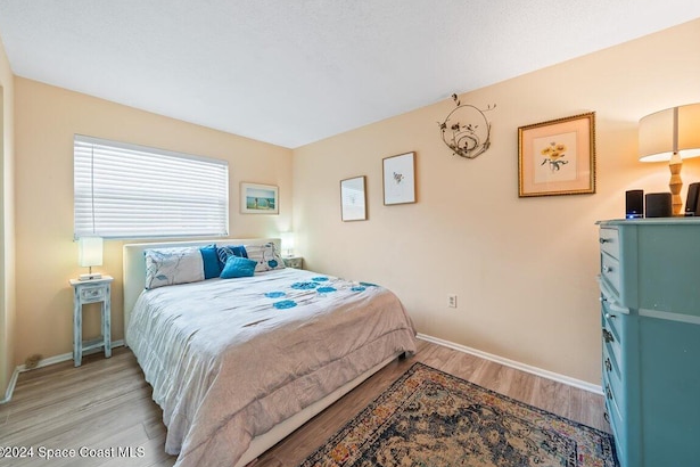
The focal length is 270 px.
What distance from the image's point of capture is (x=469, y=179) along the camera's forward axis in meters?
2.50

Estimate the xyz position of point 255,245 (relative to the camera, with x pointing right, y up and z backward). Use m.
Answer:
(-1.21, -0.15, -3.50)

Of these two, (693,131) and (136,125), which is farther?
(136,125)

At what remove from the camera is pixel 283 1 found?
1511 millimetres

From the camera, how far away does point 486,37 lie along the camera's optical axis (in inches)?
69.6

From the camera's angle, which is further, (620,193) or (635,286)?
(620,193)

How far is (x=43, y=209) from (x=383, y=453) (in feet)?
10.8

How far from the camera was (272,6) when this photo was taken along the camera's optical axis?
1541mm

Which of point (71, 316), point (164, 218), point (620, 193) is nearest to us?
point (620, 193)

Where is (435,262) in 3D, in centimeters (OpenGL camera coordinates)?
(88, -30, -275)

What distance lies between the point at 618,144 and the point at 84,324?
4661mm

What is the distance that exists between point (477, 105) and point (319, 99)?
1504 mm

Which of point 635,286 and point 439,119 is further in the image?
point 439,119

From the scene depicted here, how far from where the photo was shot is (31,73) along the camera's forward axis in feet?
7.35

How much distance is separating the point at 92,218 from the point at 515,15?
3.84 metres

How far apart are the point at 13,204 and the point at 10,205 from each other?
0.13m

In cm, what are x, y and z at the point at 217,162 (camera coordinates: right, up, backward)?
(-169, 92, -349)

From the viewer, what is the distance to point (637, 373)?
106 centimetres

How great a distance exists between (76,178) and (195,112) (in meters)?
1.25

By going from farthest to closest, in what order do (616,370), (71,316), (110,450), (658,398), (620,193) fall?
1. (71,316)
2. (620,193)
3. (110,450)
4. (616,370)
5. (658,398)

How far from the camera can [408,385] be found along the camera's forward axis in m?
2.01

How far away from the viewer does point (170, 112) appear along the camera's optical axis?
2957mm

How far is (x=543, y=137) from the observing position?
82.6 inches
